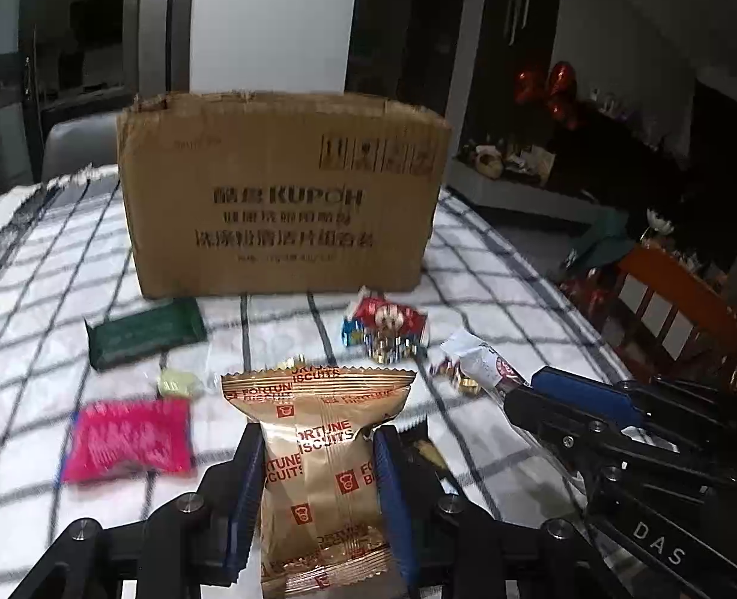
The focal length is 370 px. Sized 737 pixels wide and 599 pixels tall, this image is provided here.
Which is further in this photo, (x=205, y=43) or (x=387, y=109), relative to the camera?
(x=205, y=43)

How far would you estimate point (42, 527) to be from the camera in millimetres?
107

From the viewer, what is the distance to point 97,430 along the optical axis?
0.14 meters

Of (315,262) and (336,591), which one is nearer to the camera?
(336,591)

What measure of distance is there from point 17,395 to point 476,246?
48.4 cm

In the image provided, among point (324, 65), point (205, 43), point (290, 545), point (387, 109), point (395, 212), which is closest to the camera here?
point (290, 545)

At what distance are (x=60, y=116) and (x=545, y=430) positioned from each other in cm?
378.9

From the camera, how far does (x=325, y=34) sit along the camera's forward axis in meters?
1.14

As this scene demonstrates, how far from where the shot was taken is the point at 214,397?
207 millimetres

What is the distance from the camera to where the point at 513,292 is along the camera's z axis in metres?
0.37

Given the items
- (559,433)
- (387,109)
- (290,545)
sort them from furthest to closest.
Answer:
(387,109)
(559,433)
(290,545)

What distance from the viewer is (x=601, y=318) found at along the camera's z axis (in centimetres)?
54.2

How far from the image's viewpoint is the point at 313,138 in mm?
223

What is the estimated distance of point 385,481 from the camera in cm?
9.0

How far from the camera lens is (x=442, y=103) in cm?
256.7

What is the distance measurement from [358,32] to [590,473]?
4.00 metres

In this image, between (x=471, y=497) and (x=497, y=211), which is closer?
(x=471, y=497)

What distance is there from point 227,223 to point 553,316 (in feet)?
1.04

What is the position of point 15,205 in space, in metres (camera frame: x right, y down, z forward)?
(-0.605, -0.196, 0.412)

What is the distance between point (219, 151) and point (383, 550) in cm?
23.3

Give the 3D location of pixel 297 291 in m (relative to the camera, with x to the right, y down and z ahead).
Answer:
(-0.058, -0.007, 0.298)

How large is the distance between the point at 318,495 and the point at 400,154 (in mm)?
220

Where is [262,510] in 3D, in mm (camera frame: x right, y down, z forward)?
(-32, 66, 100)
